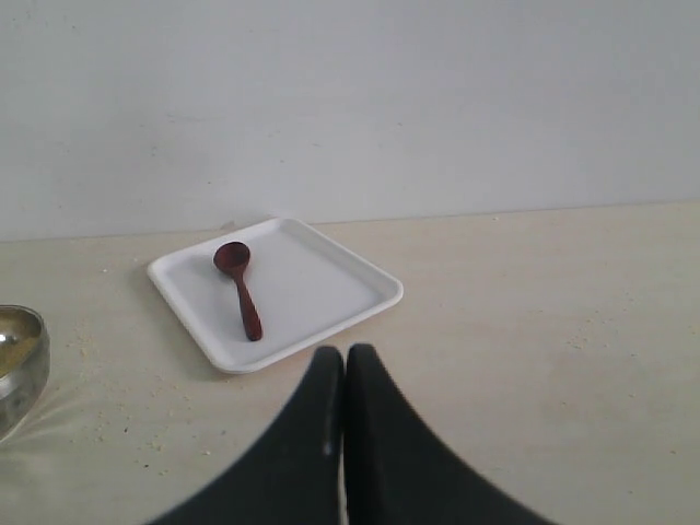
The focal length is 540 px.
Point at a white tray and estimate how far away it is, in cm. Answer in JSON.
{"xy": [312, 289], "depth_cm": 55.4}
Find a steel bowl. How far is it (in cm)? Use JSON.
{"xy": [23, 328], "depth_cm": 44.9}
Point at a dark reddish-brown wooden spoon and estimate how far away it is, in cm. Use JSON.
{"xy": [232, 257], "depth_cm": 60.7}
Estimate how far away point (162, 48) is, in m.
0.605
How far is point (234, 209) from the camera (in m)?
0.700
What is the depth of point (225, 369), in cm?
44.0
